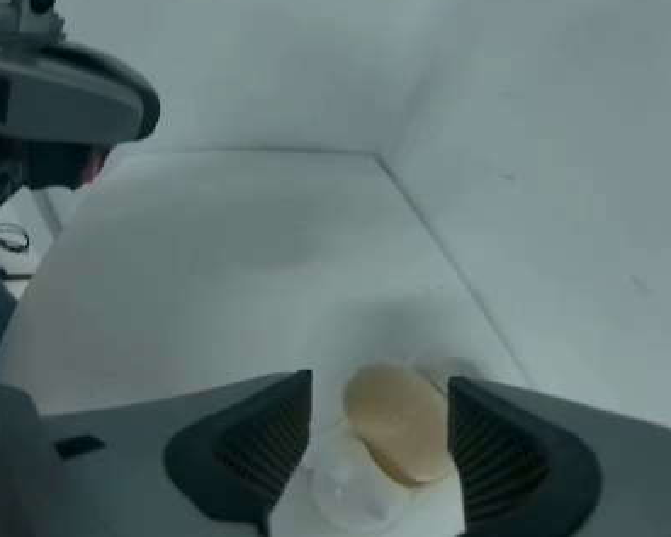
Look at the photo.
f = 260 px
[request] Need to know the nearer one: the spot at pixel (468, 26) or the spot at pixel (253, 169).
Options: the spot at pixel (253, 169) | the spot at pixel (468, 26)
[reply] the spot at pixel (468, 26)
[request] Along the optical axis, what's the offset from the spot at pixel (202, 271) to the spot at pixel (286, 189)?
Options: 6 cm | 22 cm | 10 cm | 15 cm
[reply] 15 cm
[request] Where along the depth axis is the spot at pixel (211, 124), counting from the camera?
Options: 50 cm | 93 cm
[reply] 50 cm
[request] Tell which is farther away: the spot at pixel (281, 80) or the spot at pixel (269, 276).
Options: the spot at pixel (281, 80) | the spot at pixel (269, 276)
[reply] the spot at pixel (281, 80)
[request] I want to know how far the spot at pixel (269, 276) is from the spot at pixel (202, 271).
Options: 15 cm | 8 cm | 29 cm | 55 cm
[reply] 8 cm
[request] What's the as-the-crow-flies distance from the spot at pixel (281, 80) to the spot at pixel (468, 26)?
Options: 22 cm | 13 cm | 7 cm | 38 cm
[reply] 38 cm
